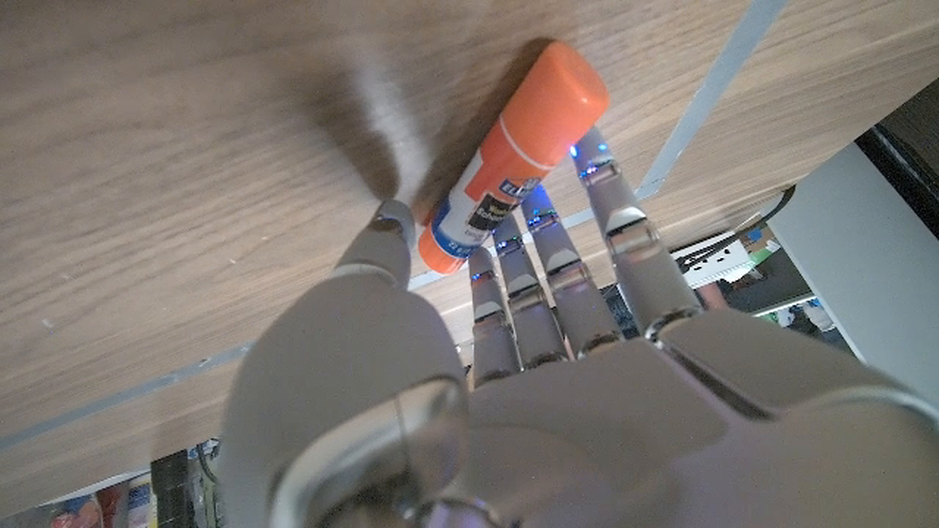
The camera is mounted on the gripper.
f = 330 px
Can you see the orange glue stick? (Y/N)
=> Y
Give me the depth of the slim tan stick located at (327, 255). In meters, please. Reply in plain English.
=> I can't see the slim tan stick here.
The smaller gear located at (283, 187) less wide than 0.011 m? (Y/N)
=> This image doesn't seem to have a smaller gear in it.
